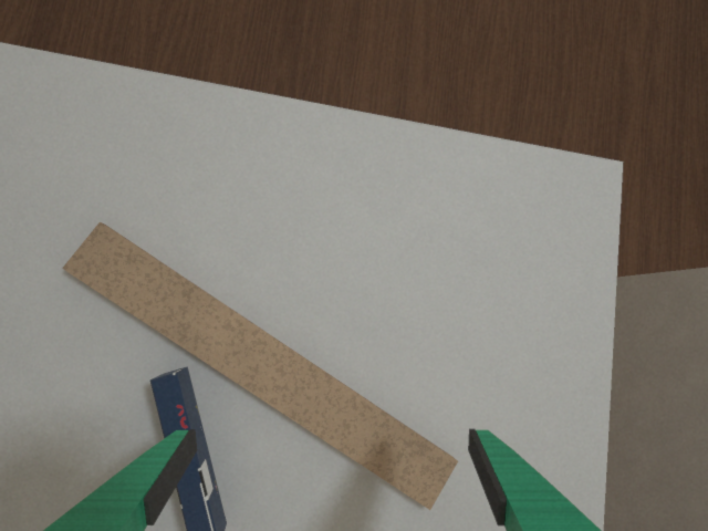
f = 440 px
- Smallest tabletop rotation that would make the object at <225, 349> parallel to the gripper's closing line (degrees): 34 deg
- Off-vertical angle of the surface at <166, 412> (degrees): 89 deg
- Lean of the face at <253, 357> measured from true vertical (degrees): 90 deg
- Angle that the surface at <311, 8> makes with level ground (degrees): 0 deg
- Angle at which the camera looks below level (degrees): 80 deg
